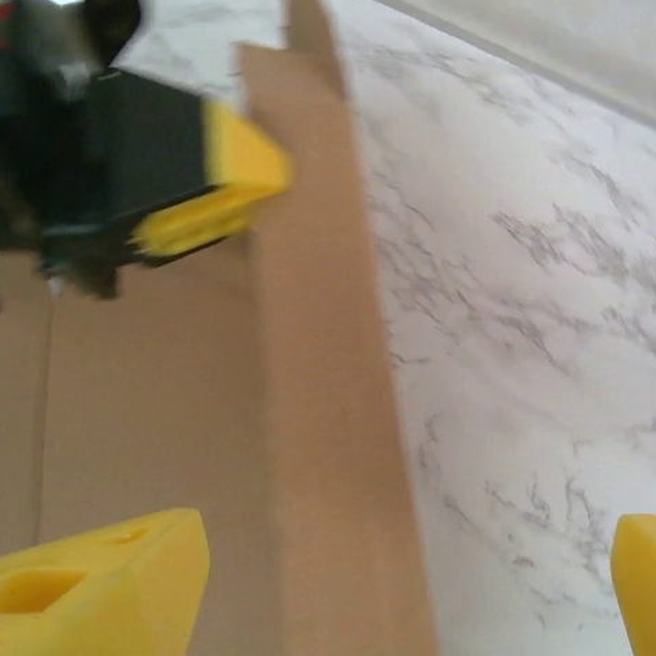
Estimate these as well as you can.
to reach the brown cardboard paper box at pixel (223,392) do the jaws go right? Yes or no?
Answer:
no
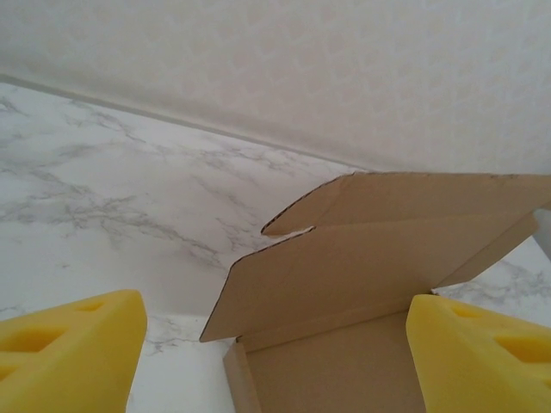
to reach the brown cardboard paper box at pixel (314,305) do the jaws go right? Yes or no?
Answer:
yes
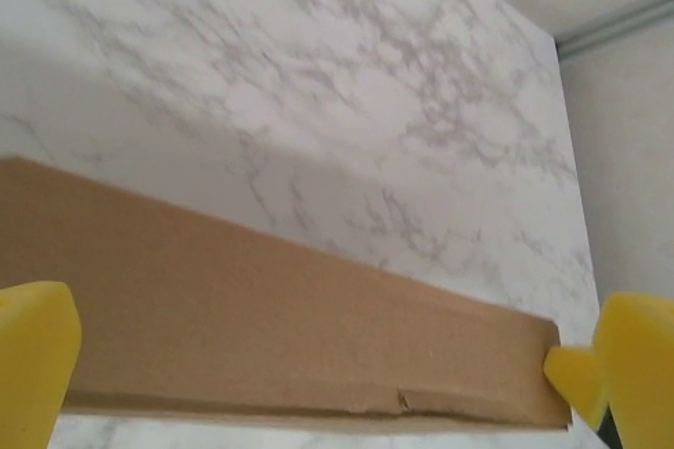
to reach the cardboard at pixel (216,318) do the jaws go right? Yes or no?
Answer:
no
